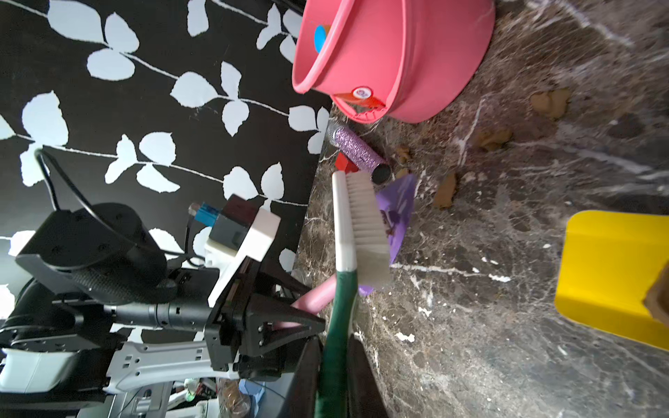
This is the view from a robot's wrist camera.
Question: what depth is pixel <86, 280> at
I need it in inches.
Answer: About 6.7 in.

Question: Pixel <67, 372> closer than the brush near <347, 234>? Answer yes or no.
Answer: No.

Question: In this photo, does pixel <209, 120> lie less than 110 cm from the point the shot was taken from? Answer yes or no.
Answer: Yes.

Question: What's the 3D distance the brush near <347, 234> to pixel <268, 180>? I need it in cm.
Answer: About 63.3 cm.

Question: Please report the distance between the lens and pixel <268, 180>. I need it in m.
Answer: About 0.710 m.

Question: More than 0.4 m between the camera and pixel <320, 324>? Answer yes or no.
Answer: No.

